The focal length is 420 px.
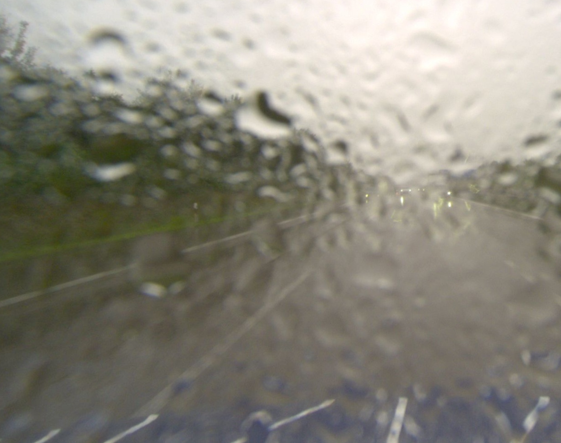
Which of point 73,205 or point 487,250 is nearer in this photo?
point 487,250

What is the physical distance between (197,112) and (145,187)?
13.0 m

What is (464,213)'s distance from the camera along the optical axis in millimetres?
20848

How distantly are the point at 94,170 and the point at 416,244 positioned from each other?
17.6m

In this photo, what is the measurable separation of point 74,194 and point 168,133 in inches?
589

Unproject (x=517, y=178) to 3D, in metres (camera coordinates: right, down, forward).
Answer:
(15.76, -2.77, 24.73)

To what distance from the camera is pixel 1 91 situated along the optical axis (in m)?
19.5

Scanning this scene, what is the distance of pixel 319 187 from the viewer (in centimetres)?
6776

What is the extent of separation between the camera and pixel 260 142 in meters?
46.8

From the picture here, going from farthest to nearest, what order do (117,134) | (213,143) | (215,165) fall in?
(213,143), (215,165), (117,134)

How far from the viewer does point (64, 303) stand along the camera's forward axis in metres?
7.80

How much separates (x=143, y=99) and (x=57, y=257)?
2566 cm

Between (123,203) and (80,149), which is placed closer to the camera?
(123,203)

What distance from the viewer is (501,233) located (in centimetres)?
1182

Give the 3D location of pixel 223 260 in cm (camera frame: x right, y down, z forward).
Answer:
(-113, 89, 1064)

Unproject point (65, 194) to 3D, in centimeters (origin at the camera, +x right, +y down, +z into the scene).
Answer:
(-848, -124, 2113)

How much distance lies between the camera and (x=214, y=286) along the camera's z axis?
26.4 feet

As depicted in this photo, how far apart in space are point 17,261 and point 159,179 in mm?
13994

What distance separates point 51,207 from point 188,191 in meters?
10.3

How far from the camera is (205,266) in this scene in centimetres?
1004

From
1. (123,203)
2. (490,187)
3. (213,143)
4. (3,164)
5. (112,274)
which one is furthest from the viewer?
(213,143)

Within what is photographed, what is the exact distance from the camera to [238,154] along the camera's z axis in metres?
45.3

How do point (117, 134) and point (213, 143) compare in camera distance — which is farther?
point (213, 143)
